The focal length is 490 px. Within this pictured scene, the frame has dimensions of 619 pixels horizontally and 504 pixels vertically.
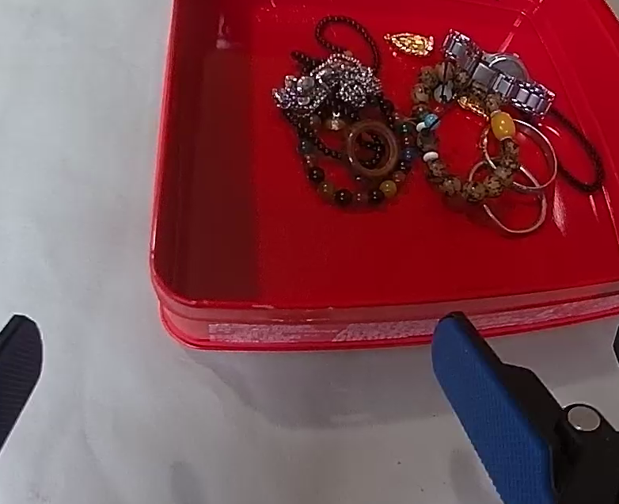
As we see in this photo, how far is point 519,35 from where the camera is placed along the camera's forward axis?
0.30m

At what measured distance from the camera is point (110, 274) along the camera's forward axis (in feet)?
0.61

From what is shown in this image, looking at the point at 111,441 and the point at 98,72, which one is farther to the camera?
the point at 98,72

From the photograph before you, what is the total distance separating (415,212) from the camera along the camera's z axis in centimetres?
22.6

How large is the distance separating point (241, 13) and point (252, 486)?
0.794ft

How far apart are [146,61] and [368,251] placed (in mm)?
148

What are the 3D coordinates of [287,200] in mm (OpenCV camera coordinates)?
(-10, -23, 215)

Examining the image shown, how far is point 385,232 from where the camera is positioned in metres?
0.22

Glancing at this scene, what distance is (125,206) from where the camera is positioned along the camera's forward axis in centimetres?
19.9

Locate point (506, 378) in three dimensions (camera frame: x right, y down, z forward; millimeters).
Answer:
(40, 26, 90)

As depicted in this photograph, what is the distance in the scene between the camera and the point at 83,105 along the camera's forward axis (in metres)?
0.21

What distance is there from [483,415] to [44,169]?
0.20 m

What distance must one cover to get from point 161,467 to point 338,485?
67mm

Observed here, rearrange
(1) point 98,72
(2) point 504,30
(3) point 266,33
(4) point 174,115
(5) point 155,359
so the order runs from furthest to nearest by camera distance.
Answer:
1. (2) point 504,30
2. (3) point 266,33
3. (1) point 98,72
4. (5) point 155,359
5. (4) point 174,115

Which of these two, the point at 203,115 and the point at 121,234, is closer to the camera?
the point at 121,234

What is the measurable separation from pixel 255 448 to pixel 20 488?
93 mm

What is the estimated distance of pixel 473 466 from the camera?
187 millimetres

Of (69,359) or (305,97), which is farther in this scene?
(305,97)

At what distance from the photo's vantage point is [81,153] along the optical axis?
0.20 metres

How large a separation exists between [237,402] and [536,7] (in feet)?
1.05

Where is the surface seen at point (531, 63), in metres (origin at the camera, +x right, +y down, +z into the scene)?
(0.155, -0.119, 0.287)

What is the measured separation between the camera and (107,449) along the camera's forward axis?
0.16 metres

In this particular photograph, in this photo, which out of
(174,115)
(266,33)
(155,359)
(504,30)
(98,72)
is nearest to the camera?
(174,115)
